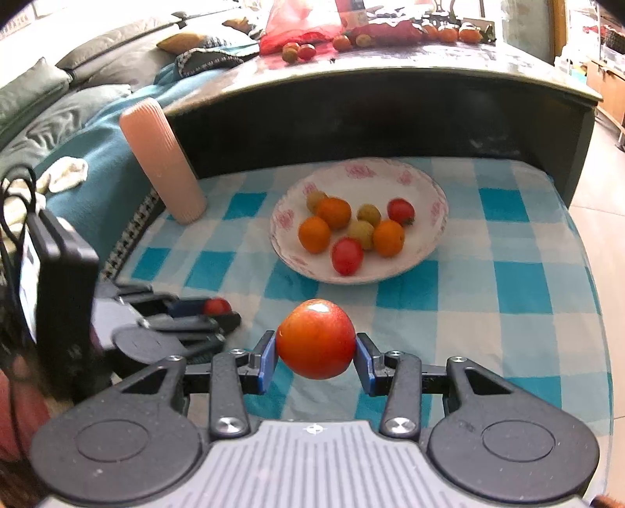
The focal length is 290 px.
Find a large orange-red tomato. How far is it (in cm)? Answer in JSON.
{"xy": [315, 339], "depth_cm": 12.4}
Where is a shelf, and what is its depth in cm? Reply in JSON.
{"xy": [366, 60], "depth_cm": 29.4}
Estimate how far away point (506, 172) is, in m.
0.30
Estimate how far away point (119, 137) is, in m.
0.35
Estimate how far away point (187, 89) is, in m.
0.48
